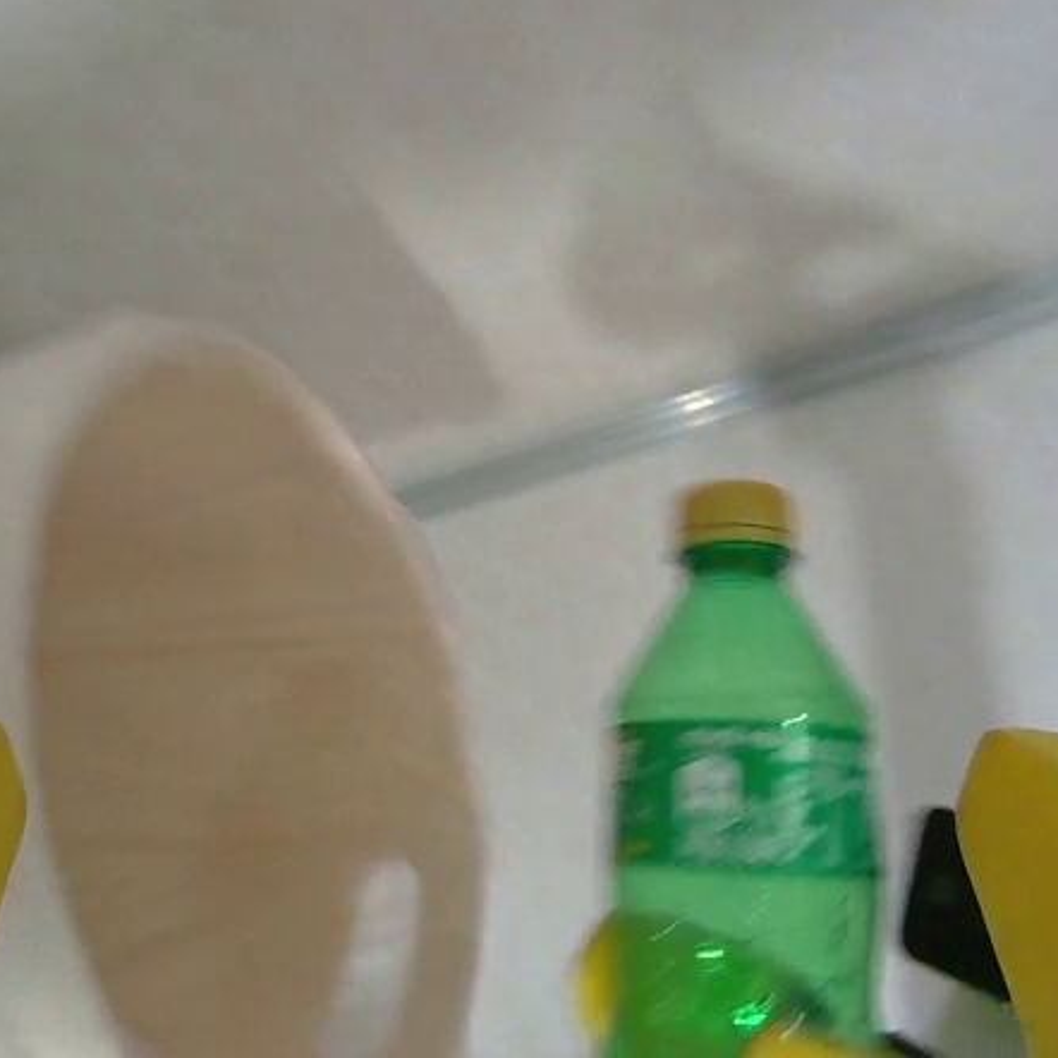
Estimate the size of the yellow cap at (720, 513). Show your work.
True span ~ 2.7 cm
Edge pixels: (682, 515), (788, 512)
Apparent span = sqrt((788 - 682)**2 + (515 - 512)**2) = 106 px
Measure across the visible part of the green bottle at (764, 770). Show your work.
True span ~ 5.7 cm
Edge pixels: (618, 768), (869, 772)
Apparent span = sqrt((869 - 618)**2 + (772 - 768)**2) = 251 px
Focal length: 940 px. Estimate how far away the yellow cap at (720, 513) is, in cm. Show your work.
Distance = focal length * true span / apparent span = 940 * 2.7 / 106 = 23.9 cm
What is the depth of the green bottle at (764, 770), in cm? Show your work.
Distance = focal length * true span / apparent span = 940 * 5.7 / 251 = 21.3 cm
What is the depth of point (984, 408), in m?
0.770
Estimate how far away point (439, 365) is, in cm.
73.6
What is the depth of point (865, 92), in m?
0.533
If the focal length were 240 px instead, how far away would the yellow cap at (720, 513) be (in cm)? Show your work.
Distance = focal length * true span / apparent span = 240 * 2.7 / 106 = 6.1 cm
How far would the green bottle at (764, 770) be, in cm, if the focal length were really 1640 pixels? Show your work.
Distance = focal length * true span / apparent span = 1640 * 5.7 / 251 = 37.2 cm
